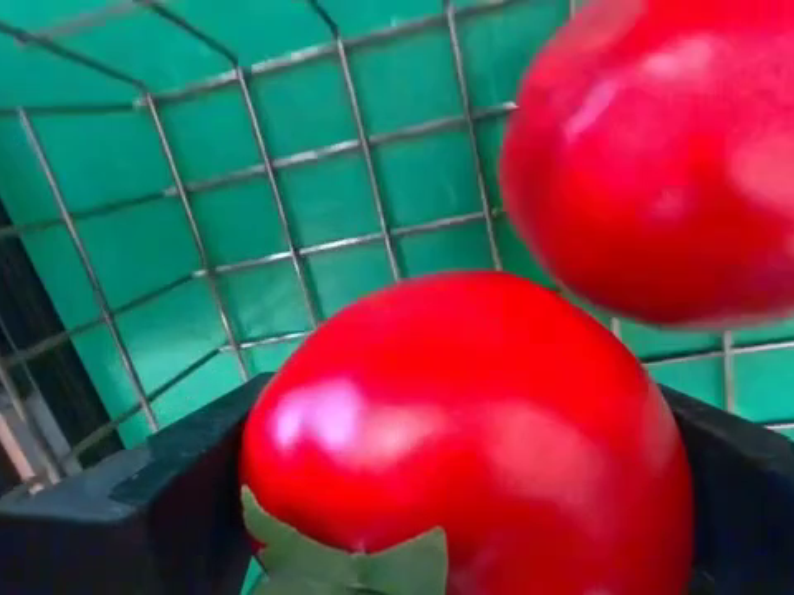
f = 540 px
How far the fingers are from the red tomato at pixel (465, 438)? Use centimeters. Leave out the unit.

4.7

